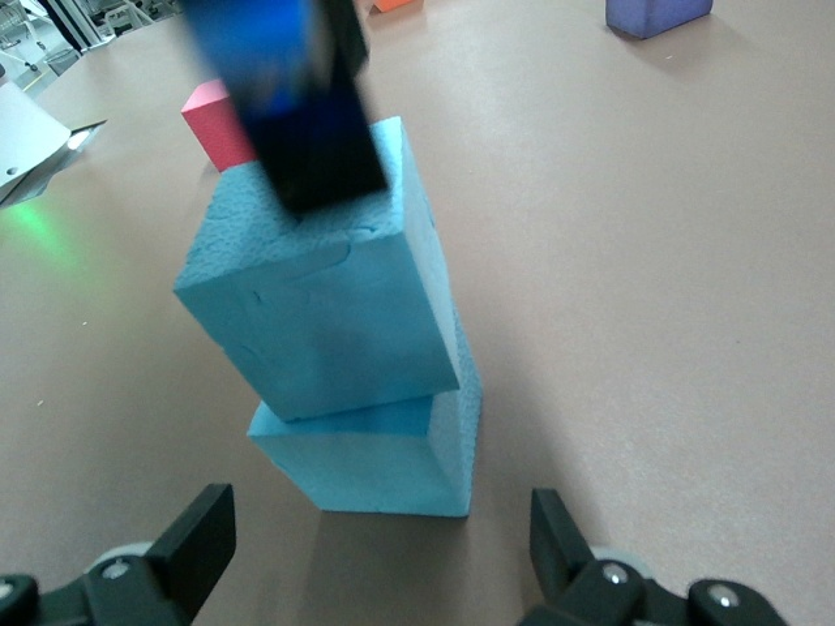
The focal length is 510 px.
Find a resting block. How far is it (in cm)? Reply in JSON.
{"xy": [401, 457], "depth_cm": 15.1}
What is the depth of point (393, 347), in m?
0.130
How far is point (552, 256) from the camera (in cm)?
26.6
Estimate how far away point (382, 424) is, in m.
0.144
